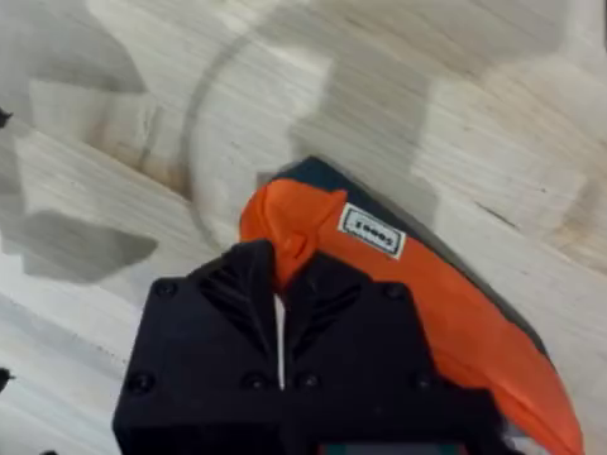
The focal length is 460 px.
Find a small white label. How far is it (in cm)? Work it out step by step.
Pixel: (361, 225)
Opposite edges: (341, 215), (402, 246)
Apparent size = sqrt((402 - 341)^2 + (246 - 215)^2) = 68 px
Actual size: about 3.8 cm
Distance = focal length * actual size / apparent size = 460 * 3.8 / 68 = 25.7 cm
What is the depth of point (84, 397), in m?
0.361
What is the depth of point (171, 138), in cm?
29.0
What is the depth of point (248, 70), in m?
0.273
